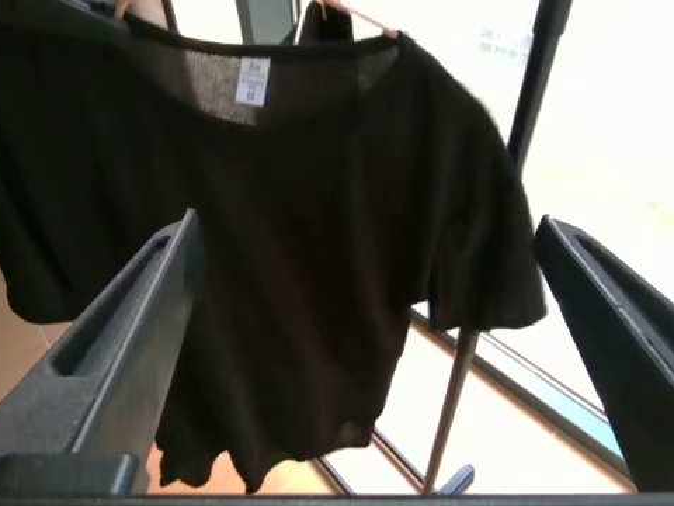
Is it the surface at (567, 235) or the surface at (562, 388) that's closer to the camera?

The surface at (567, 235)

How far back from the lens is the surface at (410, 467)?

~1.14 metres

From this vantage point, how far off is the surface at (538, 439)?

~1.21 metres

Tell me how far into the scene the surface at (435, 360) sits, measured from the camera.

~1.39 metres

how far is the surface at (410, 467) from the surface at (562, 388) in real life

~0.50 metres

Where along the depth axis is the surface at (494, 357), counting from the camera?

~1.37 metres

Measure how far the surface at (523, 367) and the surface at (435, 360) are from each other.

~0.25 metres

Judge whether the surface at (523, 367) lies more than 3 metres away from the camera.

No

